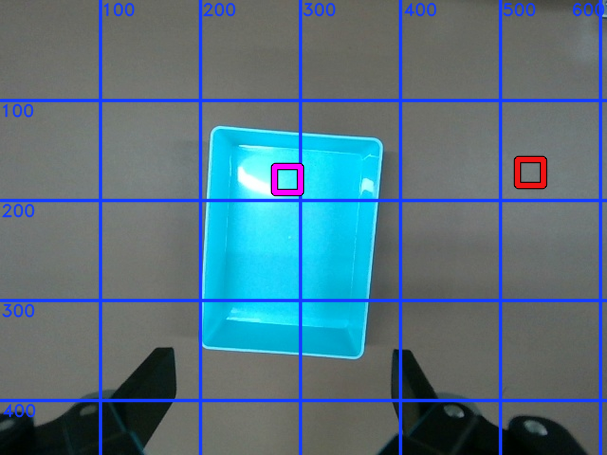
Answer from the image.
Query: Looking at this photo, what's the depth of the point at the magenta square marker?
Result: roughly 24.2 in
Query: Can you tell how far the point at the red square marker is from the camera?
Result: roughly 24.3 in
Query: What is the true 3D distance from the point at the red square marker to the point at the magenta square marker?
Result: roughly 16.2 in
